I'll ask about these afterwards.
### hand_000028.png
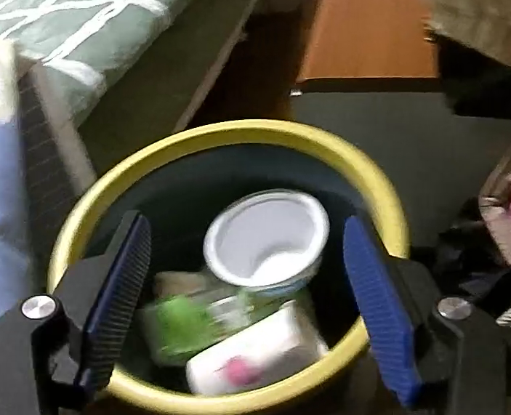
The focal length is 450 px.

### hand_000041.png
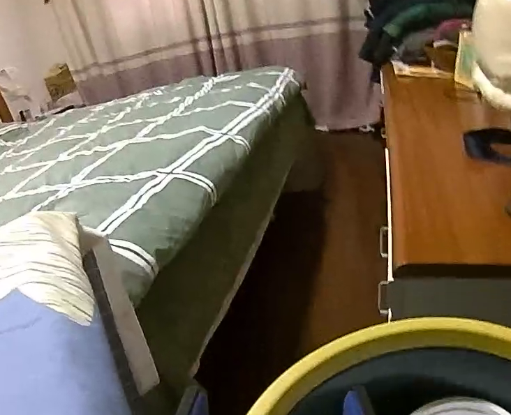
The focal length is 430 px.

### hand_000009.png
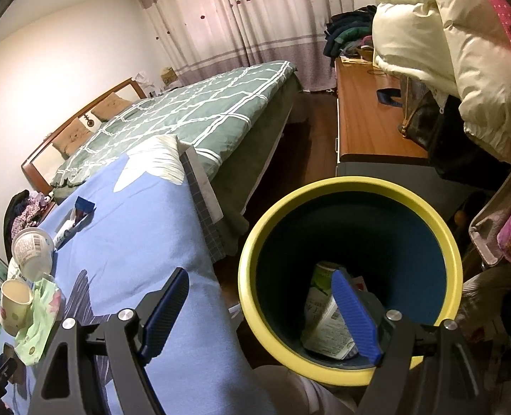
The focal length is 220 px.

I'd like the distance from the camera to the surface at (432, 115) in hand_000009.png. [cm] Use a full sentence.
The camera sees the surface at (432, 115) in hand_000009.png at a depth of 36.1 centimeters.
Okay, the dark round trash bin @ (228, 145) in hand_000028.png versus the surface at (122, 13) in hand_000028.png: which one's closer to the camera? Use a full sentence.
Out of the dark round trash bin @ (228, 145) in hand_000028.png and the surface at (122, 13) in hand_000028.png, closest to the camera is the dark round trash bin @ (228, 145) in hand_000028.png.
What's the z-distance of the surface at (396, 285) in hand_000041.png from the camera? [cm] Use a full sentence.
Along the camera's viewing axis, the surface at (396, 285) in hand_000041.png is 53.3 centimeters out.
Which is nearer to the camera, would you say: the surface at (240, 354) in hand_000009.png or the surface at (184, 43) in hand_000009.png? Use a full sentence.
Of the surface at (184, 43) in hand_000009.png and the surface at (240, 354) in hand_000009.png, the one nearer the lens is the surface at (240, 354) in hand_000009.png.
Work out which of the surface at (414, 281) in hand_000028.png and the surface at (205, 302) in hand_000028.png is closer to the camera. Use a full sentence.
Of the surface at (205, 302) in hand_000028.png and the surface at (414, 281) in hand_000028.png, the one nearer the lens is the surface at (414, 281) in hand_000028.png.
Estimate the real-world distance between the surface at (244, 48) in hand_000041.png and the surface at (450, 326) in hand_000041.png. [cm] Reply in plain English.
Straight-line distance, the surface at (244, 48) in hand_000041.png to the surface at (450, 326) in hand_000041.png: 282.8 centimeters.
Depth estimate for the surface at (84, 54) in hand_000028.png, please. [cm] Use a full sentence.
The surface at (84, 54) in hand_000028.png is at a depth of 80.8 centimeters.
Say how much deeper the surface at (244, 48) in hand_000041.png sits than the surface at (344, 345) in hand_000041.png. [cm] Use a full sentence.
Along the optical axis, the surface at (244, 48) in hand_000041.png is offset behind the surface at (344, 345) in hand_000041.png by 256.1 centimeters.
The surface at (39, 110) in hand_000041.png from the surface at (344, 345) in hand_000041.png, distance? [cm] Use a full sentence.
As the crow flies, the surface at (39, 110) in hand_000041.png to the surface at (344, 345) in hand_000041.png is 354.4 centimeters.
